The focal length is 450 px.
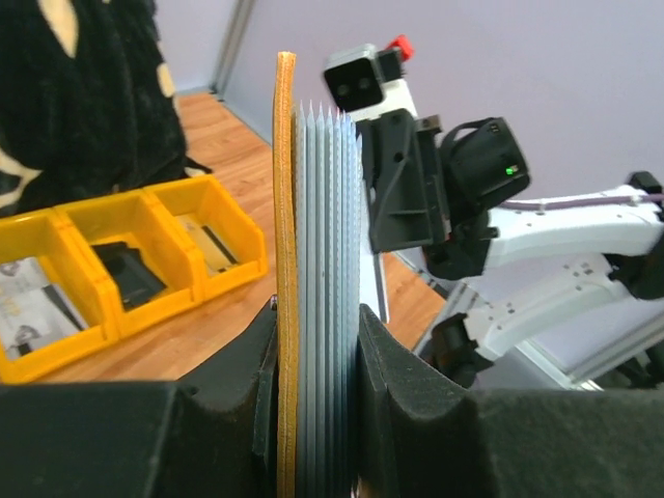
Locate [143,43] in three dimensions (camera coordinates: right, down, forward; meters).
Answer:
(-0.260, -0.284, 0.614)

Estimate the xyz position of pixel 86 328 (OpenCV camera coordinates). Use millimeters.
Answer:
(-295, 95, 531)

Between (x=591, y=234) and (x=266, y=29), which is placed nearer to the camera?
(x=591, y=234)

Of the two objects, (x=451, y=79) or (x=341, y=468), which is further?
(x=451, y=79)

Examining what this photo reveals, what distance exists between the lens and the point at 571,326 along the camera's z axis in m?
0.866

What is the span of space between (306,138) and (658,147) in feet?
2.579

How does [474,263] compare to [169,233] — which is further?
[169,233]

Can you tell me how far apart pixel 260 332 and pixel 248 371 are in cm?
2.5

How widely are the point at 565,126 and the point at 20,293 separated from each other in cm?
82.6

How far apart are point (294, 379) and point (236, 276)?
1.884ft

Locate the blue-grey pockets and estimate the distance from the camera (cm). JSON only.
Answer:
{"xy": [329, 229], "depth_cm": 9.7}

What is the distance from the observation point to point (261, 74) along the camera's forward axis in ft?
3.324

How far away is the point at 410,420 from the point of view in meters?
0.053

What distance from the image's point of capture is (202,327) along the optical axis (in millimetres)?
616

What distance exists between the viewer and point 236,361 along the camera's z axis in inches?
3.64

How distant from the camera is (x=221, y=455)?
0.054m

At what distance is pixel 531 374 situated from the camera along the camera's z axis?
2.859 ft

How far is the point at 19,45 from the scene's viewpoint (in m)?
0.473
